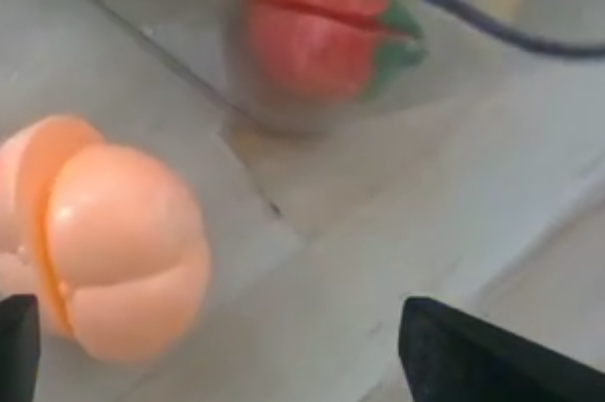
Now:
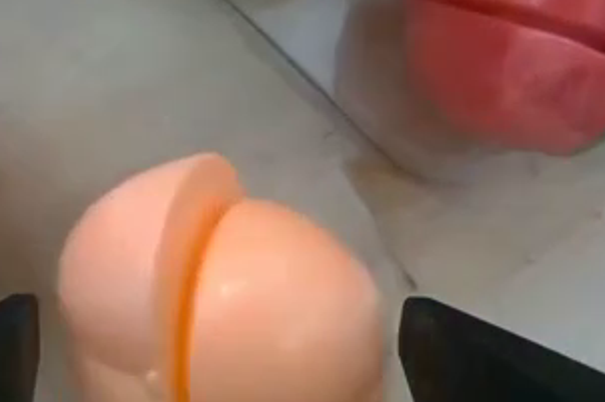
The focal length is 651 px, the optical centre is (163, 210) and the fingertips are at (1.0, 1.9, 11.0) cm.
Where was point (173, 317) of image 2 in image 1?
[34, 215]
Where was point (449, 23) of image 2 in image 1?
[268, 18]
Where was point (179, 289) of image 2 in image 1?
[37, 199]
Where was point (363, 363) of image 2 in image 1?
[171, 232]
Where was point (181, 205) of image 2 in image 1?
[34, 147]
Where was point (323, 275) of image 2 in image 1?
[137, 182]
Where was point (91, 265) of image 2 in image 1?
out of view
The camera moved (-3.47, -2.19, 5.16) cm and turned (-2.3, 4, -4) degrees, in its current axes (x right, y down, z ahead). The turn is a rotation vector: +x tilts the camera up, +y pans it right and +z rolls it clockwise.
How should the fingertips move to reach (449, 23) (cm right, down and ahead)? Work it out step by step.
Same point in image 1: (268, 18)
Lens distortion: small
Corrected for the turn = (268, 18) rotated by (2.3, -4, 4) degrees = (237, -2)
Parallax in x = 237 - 449 = -212 px
Pixels from centre = 237 - 163 = 74 px
Depth = (focal length * move right - pixels from centre * move ahead) / parallax = (651 * (-3.47) - 74 * 5.16) / (-212) = (-2258.97 - 381.84) / (-212) = -2640.81 / (-212) = 12.5 cm
Right of the camera = (x - centre x) * depth / focal length = (449 - 163) * 12.5 / 651 = 5.5 cm
Down from the camera = (y - centre y) * depth / focal length = (23 - 210) * 12.5 / 651 = -3.6 cm
From the fingertips = (right, down, depth) - fingertips = (5.5, -3.6, 12.5) - (1.0, 1.9, 11.0) = (4.5, -5.5, 1.5) cm
If I closed now, would that point be between the fingertips? no
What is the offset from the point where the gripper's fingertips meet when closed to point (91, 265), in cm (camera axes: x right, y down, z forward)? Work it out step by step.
Same point in image 1: out of view, so can't triangulate
Depth: about 9.6 cm
Right of the camera = (x - centre x) * depth / focal length = (91 - 163) * 9.6 / 651 = -1.1 cm
Down from the camera = (y - centre y) * depth / focal length = (265 - 210) * 9.6 / 651 = 0.8 cm
From the fingertips = (right, down, depth) - fingertips = (-1.1, 0.8, 9.6) - (1.0, 1.9, 11.0) = (-2.1, -1.1, -1.4) cm
If I closed now, would that point be between the fingertips? maybe
